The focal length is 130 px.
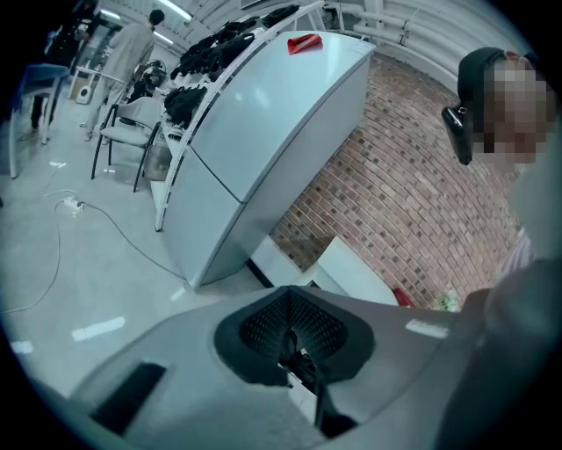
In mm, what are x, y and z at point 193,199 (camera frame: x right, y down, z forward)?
(-440, -109, 560)

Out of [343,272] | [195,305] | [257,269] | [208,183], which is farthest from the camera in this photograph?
[257,269]

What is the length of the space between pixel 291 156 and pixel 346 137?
57.7cm

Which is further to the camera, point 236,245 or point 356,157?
point 356,157

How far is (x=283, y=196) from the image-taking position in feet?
2.351

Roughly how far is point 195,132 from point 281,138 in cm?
57.5

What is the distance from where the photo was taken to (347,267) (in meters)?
0.480

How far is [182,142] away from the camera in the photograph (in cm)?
56.2

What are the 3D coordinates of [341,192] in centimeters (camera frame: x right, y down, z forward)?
(39.3, -20.1, 87.1)

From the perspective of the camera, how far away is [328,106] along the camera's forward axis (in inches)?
15.40

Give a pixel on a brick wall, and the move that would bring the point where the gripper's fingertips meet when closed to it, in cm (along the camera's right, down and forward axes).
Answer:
[396,193], offset (73.1, -23.8, 60.4)

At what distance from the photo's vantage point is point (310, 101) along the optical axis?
33.2 cm

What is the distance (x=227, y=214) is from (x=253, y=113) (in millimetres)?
395

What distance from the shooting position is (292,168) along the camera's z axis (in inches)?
21.95

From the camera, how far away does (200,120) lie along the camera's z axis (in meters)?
0.549

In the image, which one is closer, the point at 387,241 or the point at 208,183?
the point at 208,183

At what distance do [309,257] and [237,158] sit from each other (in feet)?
2.708

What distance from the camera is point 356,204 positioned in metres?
0.833
